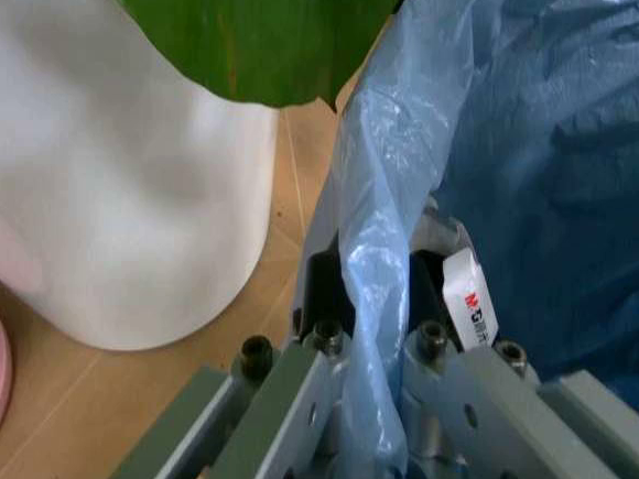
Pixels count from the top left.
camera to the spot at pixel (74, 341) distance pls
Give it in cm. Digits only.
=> 44.2
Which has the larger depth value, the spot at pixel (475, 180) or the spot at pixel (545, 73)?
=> spot at pixel (475, 180)
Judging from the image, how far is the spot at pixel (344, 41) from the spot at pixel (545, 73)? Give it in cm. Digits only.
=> 9.2
